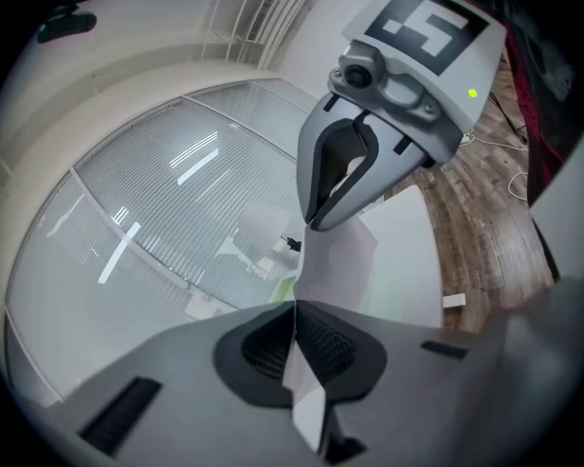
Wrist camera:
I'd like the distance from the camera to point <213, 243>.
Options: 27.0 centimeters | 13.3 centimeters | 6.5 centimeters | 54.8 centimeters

54.8 centimeters

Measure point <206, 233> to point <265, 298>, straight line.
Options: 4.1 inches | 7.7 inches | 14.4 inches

14.4 inches

